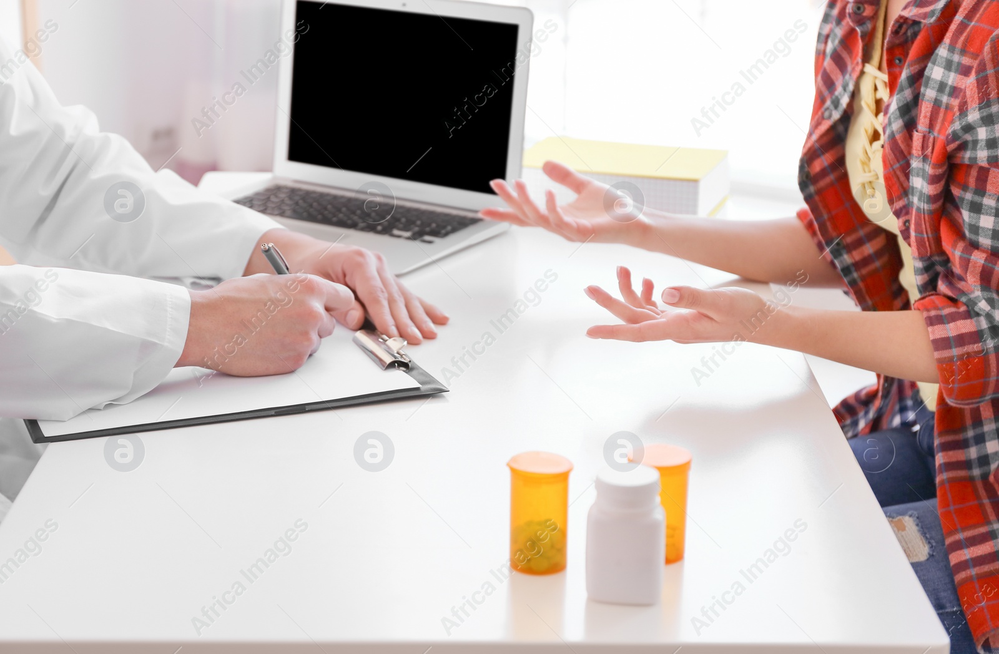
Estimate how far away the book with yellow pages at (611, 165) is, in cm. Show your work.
Opposite edges: (524, 169), (729, 183)
Actual size ≈ 20.5 cm
Size in pixels = √((729 − 524)² + (183 − 169)²) = 205 px
Focal length ≈ 2370 px
Depth = focal length × actual size ÷ size in pixels = 2370 × 20.5 ÷ 205 = 237.0 cm
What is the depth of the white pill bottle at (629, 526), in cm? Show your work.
Opposite edges: (639, 465), (639, 605)
Actual size ≈ 8.0 cm
Size in pixels = 605 − 465 = 140 px
Depth = focal length × actual size ÷ size in pixels = 2370 × 8.0 ÷ 140 = 135.4 cm
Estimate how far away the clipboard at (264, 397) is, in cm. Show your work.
Opposite edges: (26, 421), (424, 370)
Actual size ≈ 26.9 cm
Size in pixels = √((424 − 26)² + (421 − 370)²) = 401 px
Depth = focal length × actual size ÷ size in pixels = 2370 × 26.9 ÷ 401 = 159.0 cm
